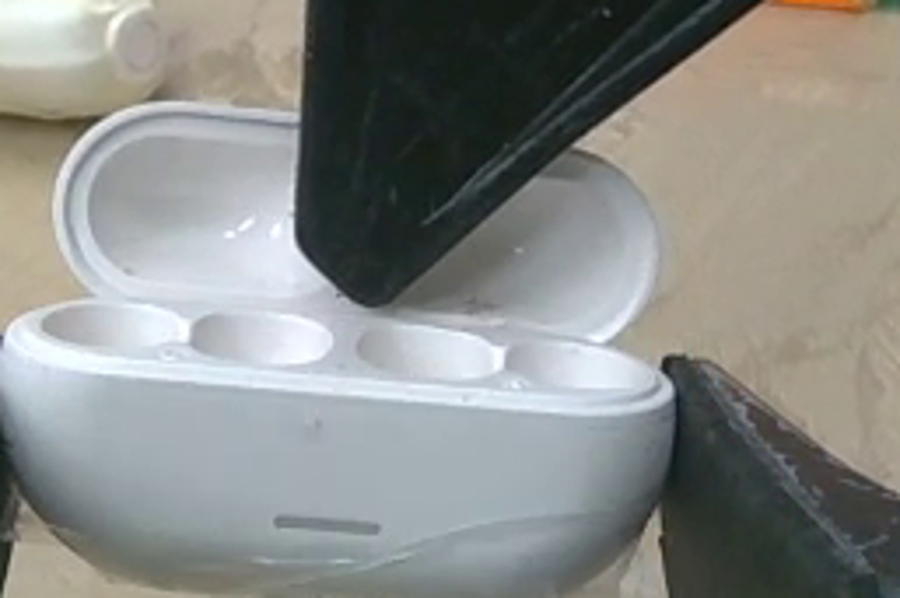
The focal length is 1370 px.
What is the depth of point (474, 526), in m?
0.127
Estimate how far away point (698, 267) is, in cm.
42.2
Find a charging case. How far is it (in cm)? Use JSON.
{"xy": [225, 428], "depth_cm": 12.5}
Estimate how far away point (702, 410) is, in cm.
13.5
